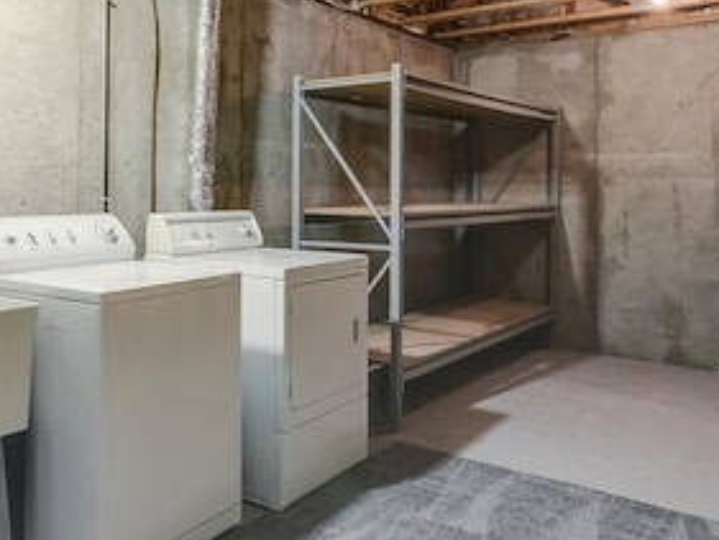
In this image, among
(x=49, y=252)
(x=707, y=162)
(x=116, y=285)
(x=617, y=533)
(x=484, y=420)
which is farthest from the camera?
(x=707, y=162)

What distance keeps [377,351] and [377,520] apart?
3.85 ft

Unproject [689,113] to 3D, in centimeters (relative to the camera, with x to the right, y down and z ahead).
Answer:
(217, -111, 548)

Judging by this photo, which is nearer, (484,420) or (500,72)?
(484,420)

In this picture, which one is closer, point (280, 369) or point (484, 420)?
point (280, 369)

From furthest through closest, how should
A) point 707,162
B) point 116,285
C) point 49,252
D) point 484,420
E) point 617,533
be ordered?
point 707,162
point 484,420
point 617,533
point 49,252
point 116,285

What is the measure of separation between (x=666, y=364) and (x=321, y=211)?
116 inches

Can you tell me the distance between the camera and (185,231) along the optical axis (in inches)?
119

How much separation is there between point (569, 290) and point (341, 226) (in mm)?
2099

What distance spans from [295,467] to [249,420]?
0.81ft

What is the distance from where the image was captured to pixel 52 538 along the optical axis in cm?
207

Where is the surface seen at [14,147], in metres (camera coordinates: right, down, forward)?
(-1.33, -0.47, 2.49)

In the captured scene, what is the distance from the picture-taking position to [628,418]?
4.26 m

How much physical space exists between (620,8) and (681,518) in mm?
3499

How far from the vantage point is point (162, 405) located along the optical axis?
84.7 inches

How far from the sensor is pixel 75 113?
2.74 metres

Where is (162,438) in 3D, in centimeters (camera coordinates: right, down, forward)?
(-61, 52, 216)

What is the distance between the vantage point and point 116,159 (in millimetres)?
2962

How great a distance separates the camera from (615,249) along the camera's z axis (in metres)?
5.79

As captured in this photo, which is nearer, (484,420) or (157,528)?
(157,528)

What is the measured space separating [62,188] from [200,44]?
100cm

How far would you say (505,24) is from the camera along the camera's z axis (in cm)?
551

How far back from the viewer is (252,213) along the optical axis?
365 cm
